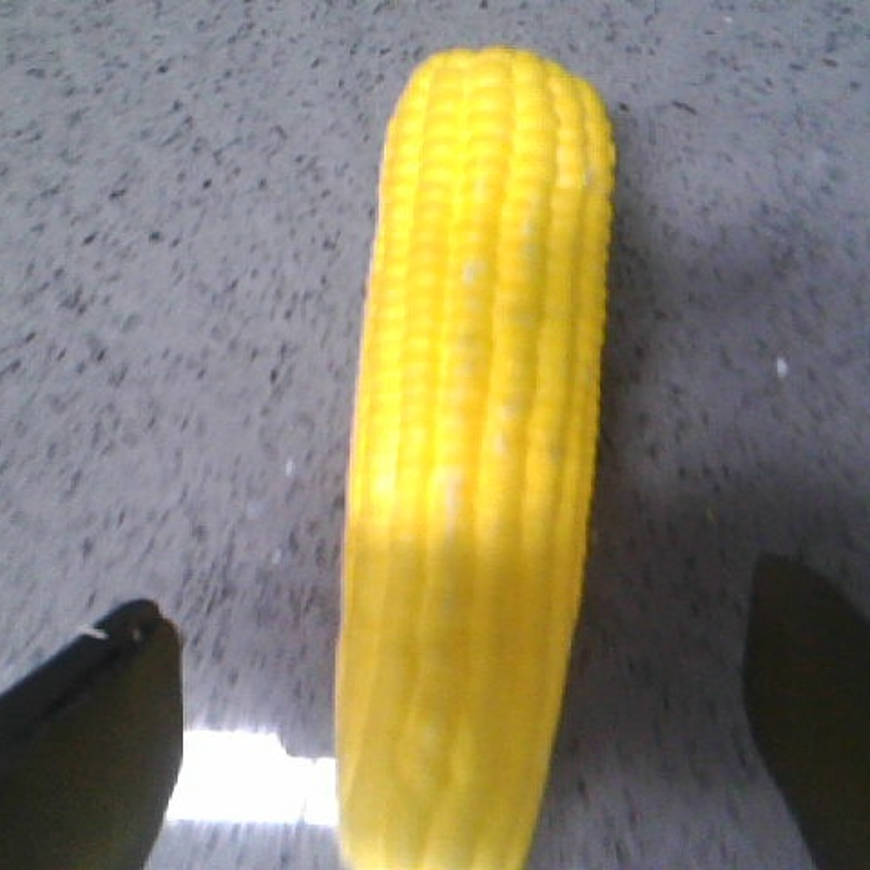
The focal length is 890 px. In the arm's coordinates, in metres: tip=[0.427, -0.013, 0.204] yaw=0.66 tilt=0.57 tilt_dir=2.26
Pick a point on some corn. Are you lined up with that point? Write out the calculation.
Corn: pixel (477, 415)
Where the gripper would land: (478, 645)
Error right in the picture ≈ 0.001 m
Error up in the picture ≈ 0.040 m
Picture right, in the arm's axes = (cos(yaw), sin(yaw)) = (cos(0.66), sin(0.66)) = (0.790, 0.613)
Picture up, in the arm's axes = (-sin(yaw), cos(yaw)) = (-0.613, 0.790)
Move = error right × picture right + error up × picture up = 0.001 × (0.790, 0.613) + 0.040 × (-0.613, 0.790) = (-0.024, 0.032) m
Target = tip + move = (0.427, -0.013) + (-0.024, 0.032) = (0.403, 0.019) m
Length of the move = √((-0.024)² + 0.032²) = 0.040 m
Lined up (within 0.02 m)? 0.040 ≥ 0.02, so no
